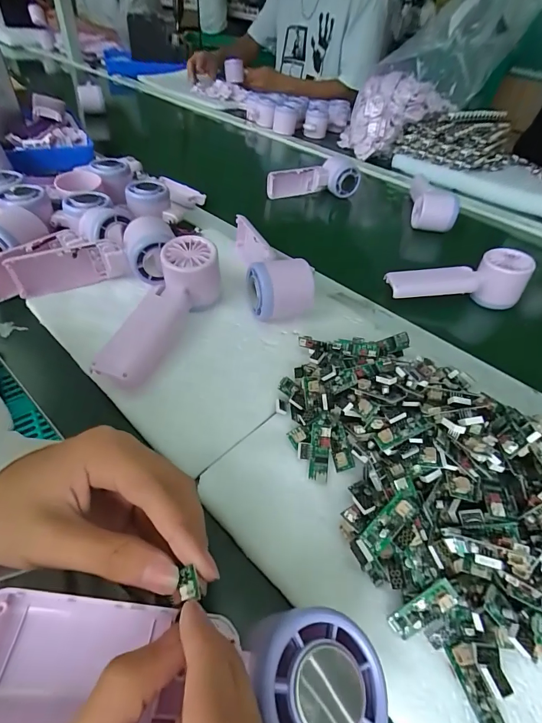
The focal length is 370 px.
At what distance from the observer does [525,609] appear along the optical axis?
0.668 ft

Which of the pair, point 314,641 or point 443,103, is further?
point 443,103

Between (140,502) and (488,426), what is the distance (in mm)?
225

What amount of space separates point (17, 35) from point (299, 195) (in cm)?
161.0

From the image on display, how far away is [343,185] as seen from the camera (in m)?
0.649

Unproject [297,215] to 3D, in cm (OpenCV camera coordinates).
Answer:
(4.9, -27.4, 68.5)

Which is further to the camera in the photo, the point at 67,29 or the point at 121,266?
the point at 67,29

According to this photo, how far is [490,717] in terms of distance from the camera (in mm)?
180

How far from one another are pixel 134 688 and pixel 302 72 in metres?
1.485

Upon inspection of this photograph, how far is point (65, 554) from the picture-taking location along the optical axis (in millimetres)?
169

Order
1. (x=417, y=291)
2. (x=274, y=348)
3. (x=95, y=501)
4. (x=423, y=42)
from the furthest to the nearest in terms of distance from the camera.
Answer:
(x=423, y=42) > (x=417, y=291) > (x=274, y=348) > (x=95, y=501)

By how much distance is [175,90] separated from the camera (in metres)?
0.995

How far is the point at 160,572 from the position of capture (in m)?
0.174

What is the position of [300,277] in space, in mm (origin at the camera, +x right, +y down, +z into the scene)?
(28, -82, 356)

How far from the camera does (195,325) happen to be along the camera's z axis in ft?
1.170

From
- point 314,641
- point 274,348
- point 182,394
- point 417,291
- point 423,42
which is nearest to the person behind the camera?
point 314,641

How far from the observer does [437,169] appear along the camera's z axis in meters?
0.727

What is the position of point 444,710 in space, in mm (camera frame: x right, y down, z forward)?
(86, 173, 185)

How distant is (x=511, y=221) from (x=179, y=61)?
102.2 cm

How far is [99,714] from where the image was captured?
12.3cm

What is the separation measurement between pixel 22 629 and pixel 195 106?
1.155m

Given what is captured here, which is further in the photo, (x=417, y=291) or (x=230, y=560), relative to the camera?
(x=417, y=291)

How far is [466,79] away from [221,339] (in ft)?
2.446
